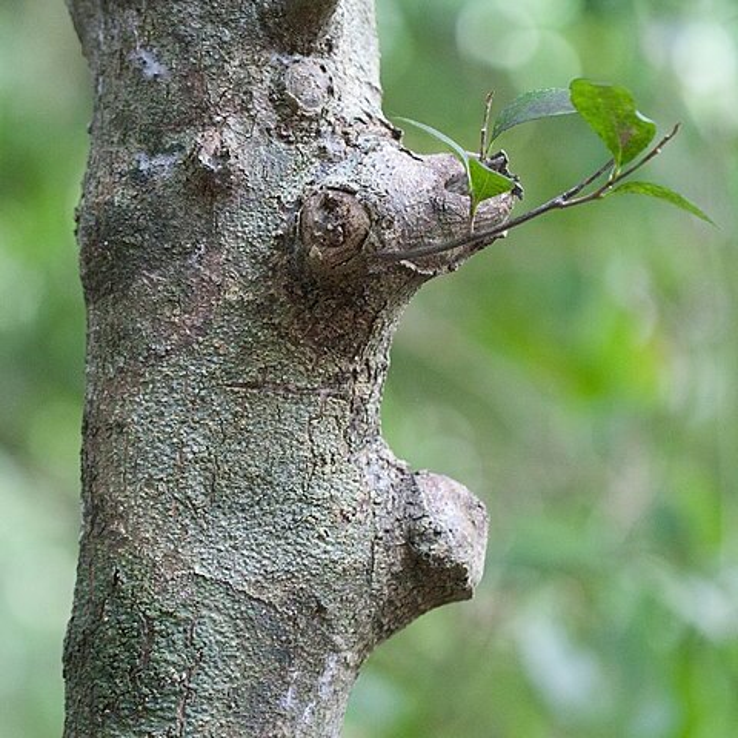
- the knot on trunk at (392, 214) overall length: 8 cm
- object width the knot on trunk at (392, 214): 6 cm
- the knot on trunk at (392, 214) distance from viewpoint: 76 cm
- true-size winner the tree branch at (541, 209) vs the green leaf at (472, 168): The tree branch
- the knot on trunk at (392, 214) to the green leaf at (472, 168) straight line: 4 cm
